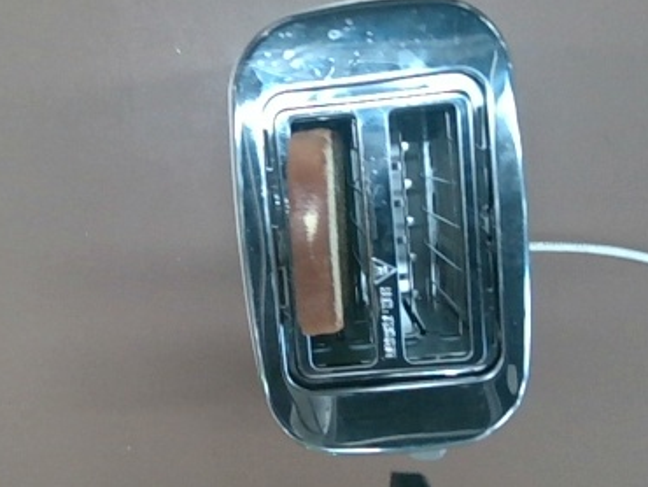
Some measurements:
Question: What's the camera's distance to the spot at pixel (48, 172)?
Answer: I'd estimate 21.3 inches.

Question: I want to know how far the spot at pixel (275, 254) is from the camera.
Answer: Its depth is about 14.7 inches.

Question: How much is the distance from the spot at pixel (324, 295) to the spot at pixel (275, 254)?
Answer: Straight line: 2.0 inches.

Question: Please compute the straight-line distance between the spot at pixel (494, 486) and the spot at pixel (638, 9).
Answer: Estimated: 15.5 inches.

